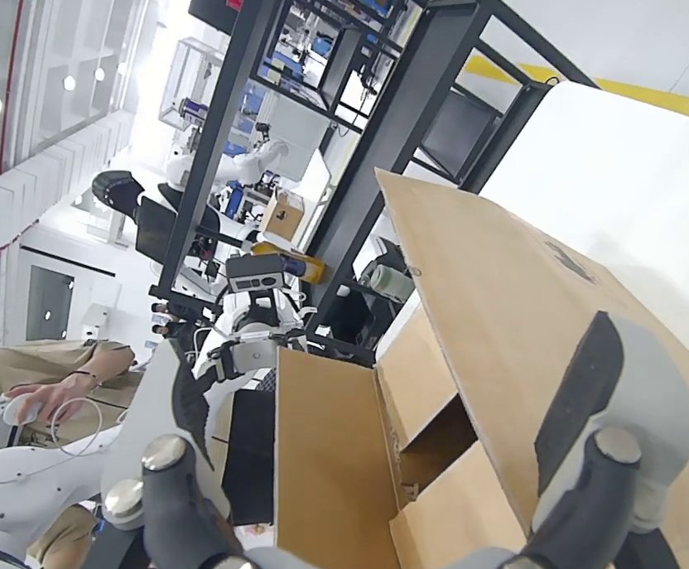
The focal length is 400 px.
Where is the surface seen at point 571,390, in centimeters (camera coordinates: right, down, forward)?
(5.0, 2.4, 8.3)

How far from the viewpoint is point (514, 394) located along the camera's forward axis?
133 mm

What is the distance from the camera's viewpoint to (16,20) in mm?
4272

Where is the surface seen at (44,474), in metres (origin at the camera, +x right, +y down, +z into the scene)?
(-0.391, 0.250, 0.555)

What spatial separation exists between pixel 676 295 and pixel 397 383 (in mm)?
278

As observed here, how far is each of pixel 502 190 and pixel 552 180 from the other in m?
0.11

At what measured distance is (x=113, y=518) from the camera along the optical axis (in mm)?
76

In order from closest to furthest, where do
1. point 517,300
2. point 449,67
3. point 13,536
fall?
point 517,300 < point 13,536 < point 449,67

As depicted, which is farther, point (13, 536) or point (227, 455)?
point (227, 455)

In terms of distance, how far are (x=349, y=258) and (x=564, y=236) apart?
0.51 m

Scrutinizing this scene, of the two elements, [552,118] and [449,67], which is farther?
[449,67]

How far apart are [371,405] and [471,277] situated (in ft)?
0.86

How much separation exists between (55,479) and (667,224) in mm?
789

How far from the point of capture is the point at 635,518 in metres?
0.07

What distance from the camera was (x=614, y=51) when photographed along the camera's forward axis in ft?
3.89

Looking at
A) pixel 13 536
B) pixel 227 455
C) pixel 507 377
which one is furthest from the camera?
pixel 227 455

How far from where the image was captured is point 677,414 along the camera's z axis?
68mm

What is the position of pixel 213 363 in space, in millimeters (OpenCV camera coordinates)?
(-147, 91, 469)

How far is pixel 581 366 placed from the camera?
0.08 meters

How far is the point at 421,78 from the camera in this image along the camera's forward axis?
83.7 cm

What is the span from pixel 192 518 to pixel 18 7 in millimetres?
5995

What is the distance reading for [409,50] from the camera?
967 mm

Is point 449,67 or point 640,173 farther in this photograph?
point 449,67
